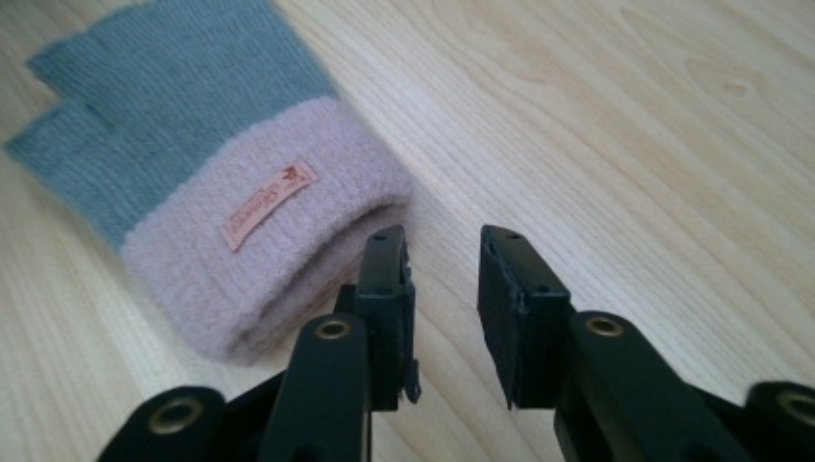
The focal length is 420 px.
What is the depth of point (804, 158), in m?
0.172
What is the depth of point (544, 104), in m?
0.179
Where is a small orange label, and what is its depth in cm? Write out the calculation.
Pixel: (298, 176)
Endpoints: (225, 239), (308, 165)
Apparent size = sqrt((308 - 225)^2 + (239 - 165)^2) = 111 px
Actual size ≈ 3.1 cm
Distance from the camera = focal length * actual size / apparent size = 420 * 3.1 / 111 = 11.7 cm
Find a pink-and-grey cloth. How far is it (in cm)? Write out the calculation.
Pixel: (202, 147)
Endpoints: (111, 243), (309, 53)
Apparent size = sqrt((309 - 111)^2 + (243 - 53)^2) = 274 px
Actual size ≈ 10.5 cm
Distance from the camera = focal length * actual size / apparent size = 420 * 10.5 / 274 = 16.1 cm
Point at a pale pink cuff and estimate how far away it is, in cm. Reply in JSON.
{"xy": [239, 295], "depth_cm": 10.9}
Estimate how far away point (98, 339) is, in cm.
14.2
